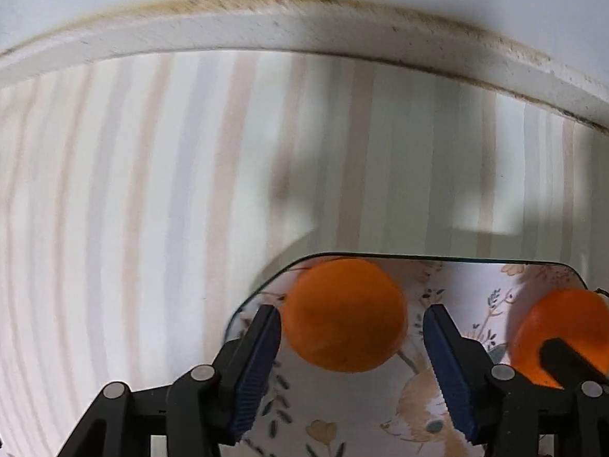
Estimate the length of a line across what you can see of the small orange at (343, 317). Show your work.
Actual size: about 5.3 cm
Edge pixels: (342, 258), (345, 372)
Size in pixels = sqrt((345 - 342)^2 + (372 - 258)^2) = 114 px
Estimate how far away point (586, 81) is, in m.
0.177
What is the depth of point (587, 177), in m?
0.222
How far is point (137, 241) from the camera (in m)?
0.178
